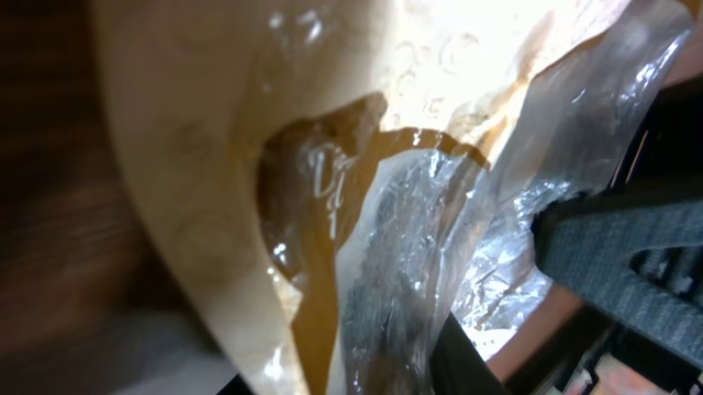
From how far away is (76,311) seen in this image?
0.201ft

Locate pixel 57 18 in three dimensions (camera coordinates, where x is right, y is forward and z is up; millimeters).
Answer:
(-38, 46, 24)

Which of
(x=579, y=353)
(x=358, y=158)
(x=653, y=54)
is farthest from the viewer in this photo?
(x=579, y=353)

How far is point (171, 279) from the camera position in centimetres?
6.9

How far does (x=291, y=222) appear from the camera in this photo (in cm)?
7.8

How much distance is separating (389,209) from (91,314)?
6.7 centimetres

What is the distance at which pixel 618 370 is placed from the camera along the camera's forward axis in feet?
1.16

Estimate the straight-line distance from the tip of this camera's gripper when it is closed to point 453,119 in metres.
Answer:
0.06

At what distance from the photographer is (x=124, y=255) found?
0.06 metres

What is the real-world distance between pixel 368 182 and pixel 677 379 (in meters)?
0.41

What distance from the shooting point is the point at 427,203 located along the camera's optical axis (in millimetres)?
101

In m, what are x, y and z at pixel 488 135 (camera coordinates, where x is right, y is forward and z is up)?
(0.044, 0.115, 0.020)

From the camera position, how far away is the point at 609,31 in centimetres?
14.4

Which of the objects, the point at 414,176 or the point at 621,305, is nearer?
the point at 621,305

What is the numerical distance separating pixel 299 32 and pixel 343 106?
1.7 cm

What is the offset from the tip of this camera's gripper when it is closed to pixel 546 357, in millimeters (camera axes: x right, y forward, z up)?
(177, 226, -111)

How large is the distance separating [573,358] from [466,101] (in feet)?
1.13

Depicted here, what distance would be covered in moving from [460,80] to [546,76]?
0.162 ft

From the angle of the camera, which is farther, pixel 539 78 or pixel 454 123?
pixel 539 78

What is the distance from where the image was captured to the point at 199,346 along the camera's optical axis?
0.08 meters

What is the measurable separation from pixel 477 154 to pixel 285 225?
0.220ft

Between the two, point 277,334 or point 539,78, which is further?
point 539,78

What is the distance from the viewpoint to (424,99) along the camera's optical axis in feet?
0.30

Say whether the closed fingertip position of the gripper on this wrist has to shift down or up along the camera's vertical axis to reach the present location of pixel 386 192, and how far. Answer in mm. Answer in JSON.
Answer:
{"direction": "up", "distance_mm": 35}

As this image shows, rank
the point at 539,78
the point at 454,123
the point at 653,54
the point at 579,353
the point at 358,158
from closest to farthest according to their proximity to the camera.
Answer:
the point at 358,158 < the point at 454,123 < the point at 539,78 < the point at 653,54 < the point at 579,353

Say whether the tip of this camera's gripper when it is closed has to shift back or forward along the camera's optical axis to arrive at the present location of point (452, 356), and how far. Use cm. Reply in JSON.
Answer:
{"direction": "back", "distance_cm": 3.0}

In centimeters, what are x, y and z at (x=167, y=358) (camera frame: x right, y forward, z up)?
(-4.0, 7.6, -3.4)
